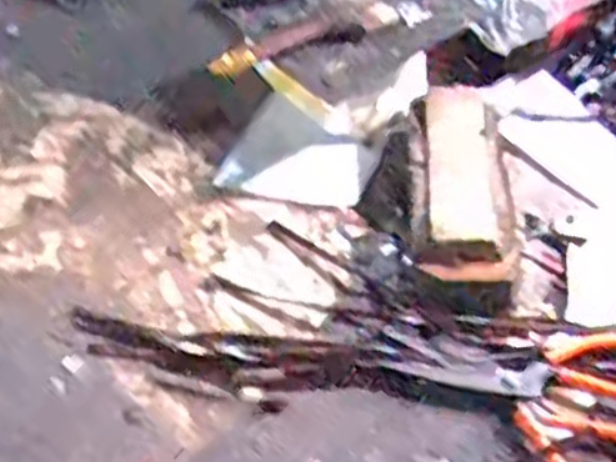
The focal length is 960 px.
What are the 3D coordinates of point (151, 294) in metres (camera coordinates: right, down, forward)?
(-0.120, 0.049, 0.773)

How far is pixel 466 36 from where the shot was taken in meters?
0.869

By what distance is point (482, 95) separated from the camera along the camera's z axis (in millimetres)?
854

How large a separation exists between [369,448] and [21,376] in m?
0.258

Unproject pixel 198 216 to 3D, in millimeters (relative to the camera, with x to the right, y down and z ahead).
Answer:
(-91, -12, 831)

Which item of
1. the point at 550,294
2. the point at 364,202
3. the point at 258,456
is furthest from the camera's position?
the point at 364,202

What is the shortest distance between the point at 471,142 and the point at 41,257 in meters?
0.362

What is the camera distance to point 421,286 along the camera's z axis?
0.729m

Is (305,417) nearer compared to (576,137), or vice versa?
(305,417)

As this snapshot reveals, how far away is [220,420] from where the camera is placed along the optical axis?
2.265 ft

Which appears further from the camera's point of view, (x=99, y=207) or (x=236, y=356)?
(x=99, y=207)

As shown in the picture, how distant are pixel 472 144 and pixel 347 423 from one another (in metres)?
0.266

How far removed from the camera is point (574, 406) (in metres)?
0.657

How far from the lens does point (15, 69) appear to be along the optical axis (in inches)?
38.99

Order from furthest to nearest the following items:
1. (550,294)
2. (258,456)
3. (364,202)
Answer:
(364,202), (550,294), (258,456)

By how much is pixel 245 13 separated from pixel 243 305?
28.5cm

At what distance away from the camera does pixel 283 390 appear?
2.291 feet

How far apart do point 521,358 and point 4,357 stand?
0.378 meters

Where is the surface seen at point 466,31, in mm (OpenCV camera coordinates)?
(145, -182, 862)

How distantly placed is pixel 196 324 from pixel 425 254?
0.599 feet

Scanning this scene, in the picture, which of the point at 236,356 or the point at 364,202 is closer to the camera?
the point at 236,356

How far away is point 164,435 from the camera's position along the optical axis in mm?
683

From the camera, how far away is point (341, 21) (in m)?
0.845
